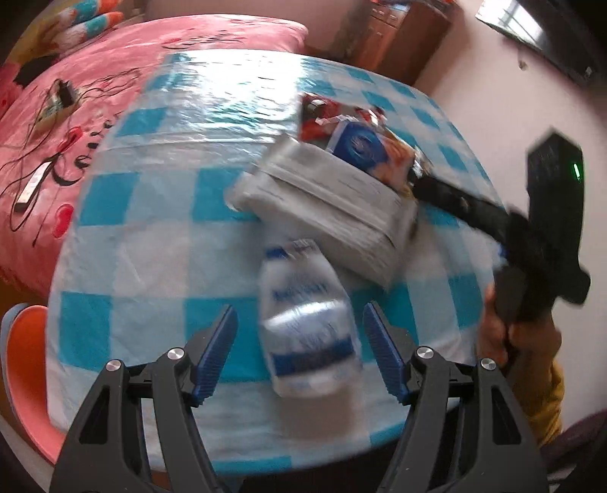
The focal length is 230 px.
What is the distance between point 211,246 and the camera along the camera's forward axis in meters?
0.155

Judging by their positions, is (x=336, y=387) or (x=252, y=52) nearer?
(x=336, y=387)

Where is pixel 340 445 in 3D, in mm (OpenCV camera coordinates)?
(27, 134, 115)

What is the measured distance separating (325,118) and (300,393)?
0.242 m

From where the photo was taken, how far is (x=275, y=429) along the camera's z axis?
0.371 ft

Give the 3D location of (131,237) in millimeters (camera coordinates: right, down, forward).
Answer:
(-126, -8, 141)

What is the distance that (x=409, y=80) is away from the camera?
1.158 m

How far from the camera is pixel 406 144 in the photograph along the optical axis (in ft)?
0.806

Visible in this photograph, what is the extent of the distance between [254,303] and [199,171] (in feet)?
0.395

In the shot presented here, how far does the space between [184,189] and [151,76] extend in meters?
0.281

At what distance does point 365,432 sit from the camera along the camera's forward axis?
0.399 feet

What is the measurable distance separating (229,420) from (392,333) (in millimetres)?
110

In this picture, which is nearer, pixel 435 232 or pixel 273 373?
pixel 273 373

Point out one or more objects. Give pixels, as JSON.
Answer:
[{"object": "pink bed", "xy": [76, 114]}]

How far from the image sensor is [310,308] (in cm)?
11.1

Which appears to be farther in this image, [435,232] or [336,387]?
[435,232]

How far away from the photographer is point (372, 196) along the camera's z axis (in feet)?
0.590

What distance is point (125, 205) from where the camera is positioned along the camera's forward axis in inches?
5.88
